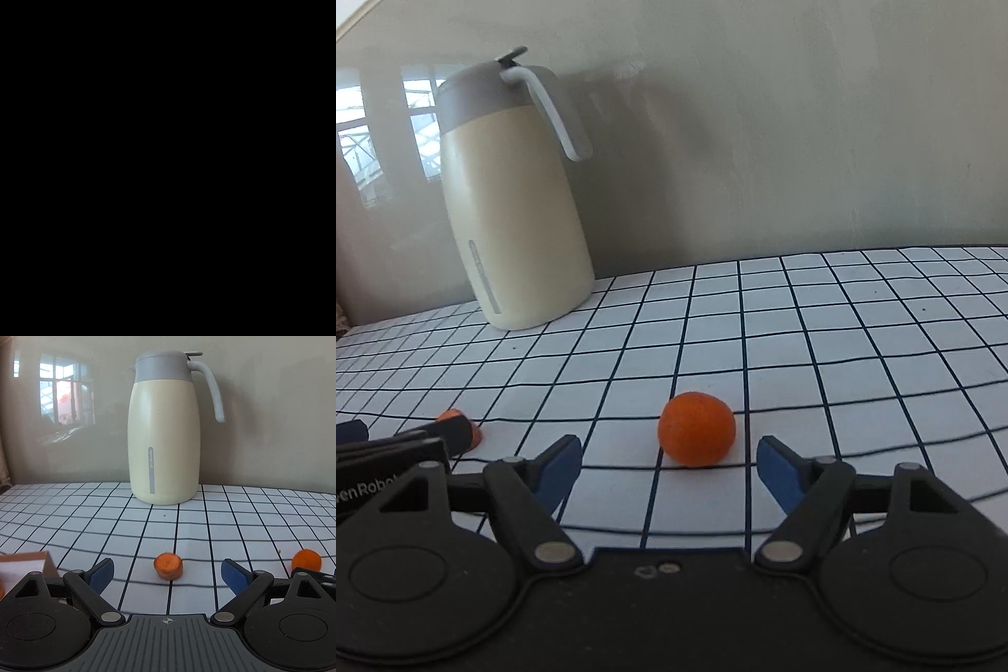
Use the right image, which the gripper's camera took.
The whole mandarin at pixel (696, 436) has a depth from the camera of 7.0 inches.
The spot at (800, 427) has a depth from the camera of 7.8 inches.
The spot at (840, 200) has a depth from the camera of 15.5 inches.
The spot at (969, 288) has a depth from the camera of 11.0 inches.
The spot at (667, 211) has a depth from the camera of 17.0 inches.
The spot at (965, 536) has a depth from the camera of 1.9 inches.
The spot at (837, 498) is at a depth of 2.8 inches.
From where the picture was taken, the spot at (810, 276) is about 14.0 inches away.
